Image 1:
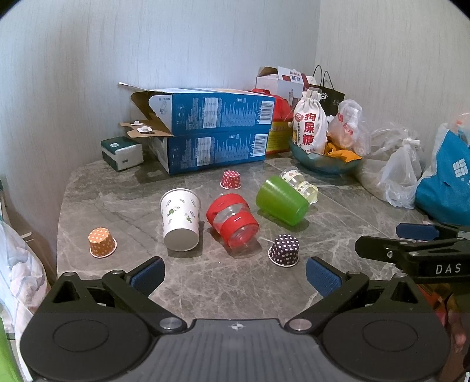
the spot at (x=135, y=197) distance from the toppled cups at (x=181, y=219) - 196 millimetres.
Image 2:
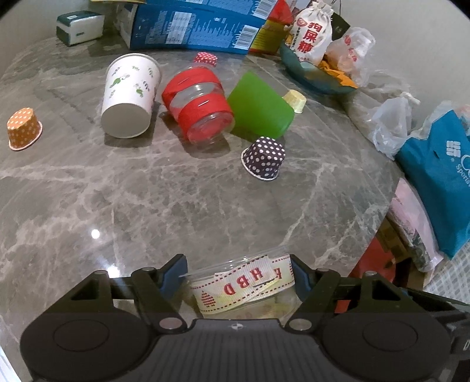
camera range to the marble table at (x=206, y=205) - 205 millimetres.
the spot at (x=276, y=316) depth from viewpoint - 173 millimetres.
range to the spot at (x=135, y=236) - 165 millimetres.
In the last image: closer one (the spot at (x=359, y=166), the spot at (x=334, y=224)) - The spot at (x=334, y=224).
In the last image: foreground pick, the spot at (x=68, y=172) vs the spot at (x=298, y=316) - The spot at (x=298, y=316).
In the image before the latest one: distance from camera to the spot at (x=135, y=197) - 445 millimetres.
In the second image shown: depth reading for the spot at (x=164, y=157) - 214 millimetres.
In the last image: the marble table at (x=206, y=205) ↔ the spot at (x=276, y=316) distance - 120 millimetres.
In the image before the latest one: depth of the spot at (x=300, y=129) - 588 millimetres.
